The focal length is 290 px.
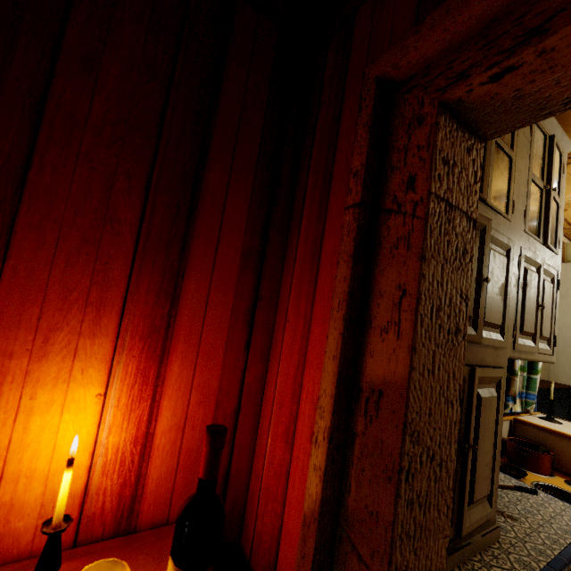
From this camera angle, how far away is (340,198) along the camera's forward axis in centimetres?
99

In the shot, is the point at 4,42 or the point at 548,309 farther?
the point at 548,309

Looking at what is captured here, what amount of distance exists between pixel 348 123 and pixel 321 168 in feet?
0.58

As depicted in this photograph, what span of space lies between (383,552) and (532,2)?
1.09 meters

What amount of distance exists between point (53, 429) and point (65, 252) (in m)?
0.51

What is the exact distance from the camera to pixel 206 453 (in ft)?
2.09

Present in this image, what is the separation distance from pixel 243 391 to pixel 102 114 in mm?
1055

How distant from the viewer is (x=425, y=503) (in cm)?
62

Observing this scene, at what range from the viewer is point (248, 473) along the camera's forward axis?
114 cm

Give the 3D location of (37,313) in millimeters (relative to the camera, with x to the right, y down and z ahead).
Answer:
(-693, 79, 799)

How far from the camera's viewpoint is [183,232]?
3.31 feet

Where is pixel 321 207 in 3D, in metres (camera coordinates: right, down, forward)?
(0.14, -0.29, 1.08)

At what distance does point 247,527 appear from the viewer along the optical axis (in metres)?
1.10

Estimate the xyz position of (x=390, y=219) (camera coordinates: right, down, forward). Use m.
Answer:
(0.26, -0.16, 0.71)

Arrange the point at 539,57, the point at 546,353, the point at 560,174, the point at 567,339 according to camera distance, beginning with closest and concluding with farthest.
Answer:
1. the point at 539,57
2. the point at 546,353
3. the point at 560,174
4. the point at 567,339

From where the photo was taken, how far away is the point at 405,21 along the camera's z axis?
0.89m

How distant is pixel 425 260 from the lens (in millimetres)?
625

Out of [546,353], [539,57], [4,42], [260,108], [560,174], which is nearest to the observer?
[539,57]

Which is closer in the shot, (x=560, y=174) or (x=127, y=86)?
(x=127, y=86)

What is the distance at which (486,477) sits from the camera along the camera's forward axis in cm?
111

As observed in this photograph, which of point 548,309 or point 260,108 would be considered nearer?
point 260,108

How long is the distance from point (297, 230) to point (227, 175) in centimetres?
35

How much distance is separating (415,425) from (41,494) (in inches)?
40.2
